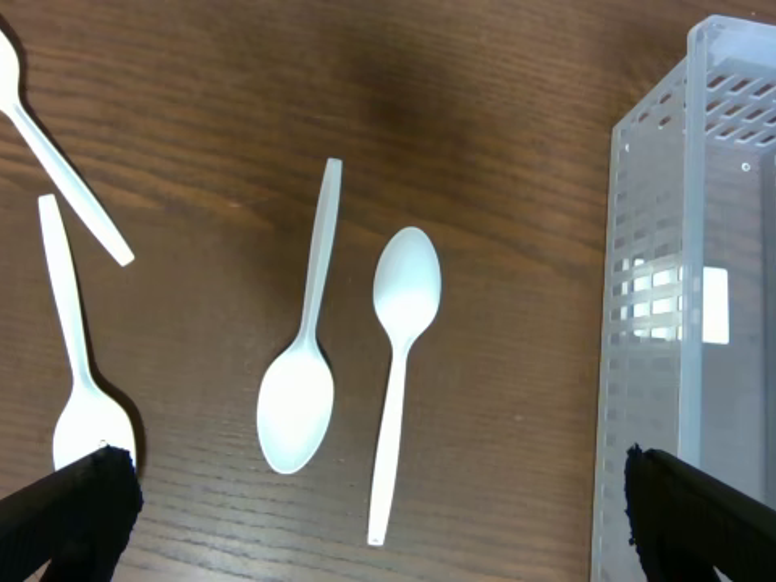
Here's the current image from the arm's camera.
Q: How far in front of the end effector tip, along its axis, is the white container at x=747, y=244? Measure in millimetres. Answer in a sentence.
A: The gripper's remaining advance to be level with the white container is 230 mm.
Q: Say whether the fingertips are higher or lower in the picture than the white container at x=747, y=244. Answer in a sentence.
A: In the picture, the fingertips appear lower than the white container at x=747, y=244.
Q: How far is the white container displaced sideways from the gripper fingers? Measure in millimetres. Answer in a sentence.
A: Seen from the wrist camera, the white container is offset from the fingertips by 228 mm to the right.
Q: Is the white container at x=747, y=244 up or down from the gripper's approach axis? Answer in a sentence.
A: To aim directly at the white container at x=747, y=244, the end effector must shift, in its own frame, down.
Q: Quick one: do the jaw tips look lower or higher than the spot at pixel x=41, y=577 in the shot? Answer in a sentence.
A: The jaw tips are higher in the shot.
